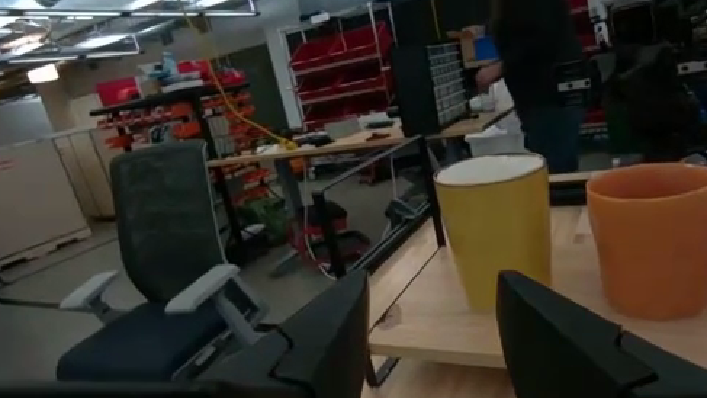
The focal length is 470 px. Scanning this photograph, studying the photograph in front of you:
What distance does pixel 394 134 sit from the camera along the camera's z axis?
8.304ft

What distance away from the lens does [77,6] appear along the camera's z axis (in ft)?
16.747

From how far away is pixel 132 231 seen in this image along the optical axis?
144.6cm

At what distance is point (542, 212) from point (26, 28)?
6166mm

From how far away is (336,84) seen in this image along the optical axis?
507.5cm

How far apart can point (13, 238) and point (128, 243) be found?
3814mm

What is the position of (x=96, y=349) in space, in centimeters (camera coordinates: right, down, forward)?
(-69.1, 40.8, 132.1)

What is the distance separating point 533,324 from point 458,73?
2.546 metres

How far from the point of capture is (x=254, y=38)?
5379 mm

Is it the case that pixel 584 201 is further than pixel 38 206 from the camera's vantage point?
No

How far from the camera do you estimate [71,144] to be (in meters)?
4.906

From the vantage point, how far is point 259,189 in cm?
397.9

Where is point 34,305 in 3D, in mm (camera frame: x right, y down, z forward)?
(-2264, 765, 3531)

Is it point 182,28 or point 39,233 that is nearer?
point 39,233

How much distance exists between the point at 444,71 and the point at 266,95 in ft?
11.126

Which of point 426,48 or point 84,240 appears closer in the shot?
point 426,48

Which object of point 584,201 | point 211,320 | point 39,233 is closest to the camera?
point 584,201

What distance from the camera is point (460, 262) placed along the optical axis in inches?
15.12

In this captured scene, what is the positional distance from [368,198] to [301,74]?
174.8cm

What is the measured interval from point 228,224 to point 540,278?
3384 mm

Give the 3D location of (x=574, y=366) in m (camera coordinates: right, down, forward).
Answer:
(0.033, 0.025, 0.067)

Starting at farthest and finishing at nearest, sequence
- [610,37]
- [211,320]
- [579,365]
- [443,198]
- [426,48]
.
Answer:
1. [426,48]
2. [211,320]
3. [610,37]
4. [443,198]
5. [579,365]

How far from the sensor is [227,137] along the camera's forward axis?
11.316 feet
